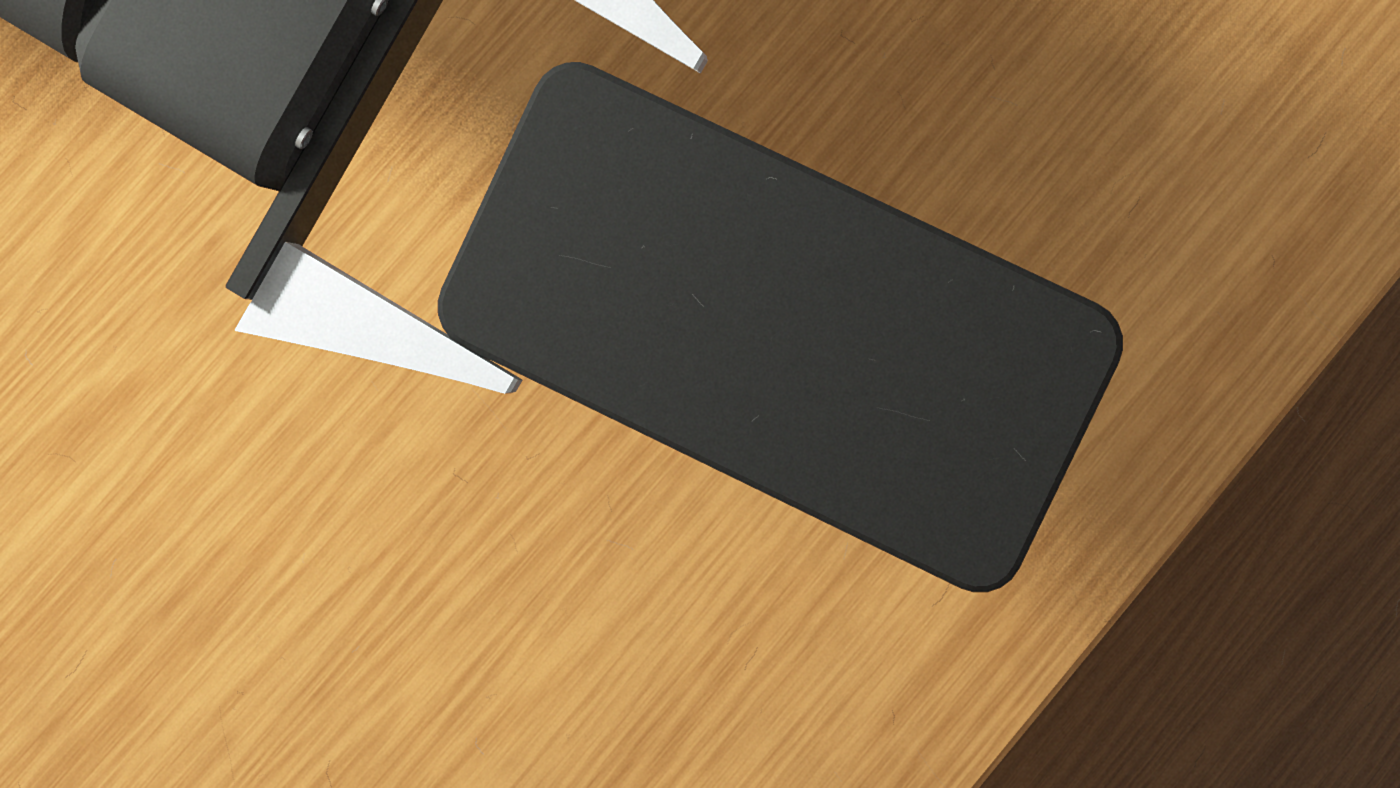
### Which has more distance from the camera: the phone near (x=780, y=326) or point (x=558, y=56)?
point (x=558, y=56)

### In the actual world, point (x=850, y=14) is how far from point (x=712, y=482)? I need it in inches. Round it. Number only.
7

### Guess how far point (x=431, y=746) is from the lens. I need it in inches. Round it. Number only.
37

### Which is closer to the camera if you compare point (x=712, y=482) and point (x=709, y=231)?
point (x=709, y=231)

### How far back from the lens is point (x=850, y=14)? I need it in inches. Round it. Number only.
39

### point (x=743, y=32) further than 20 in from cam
Yes.

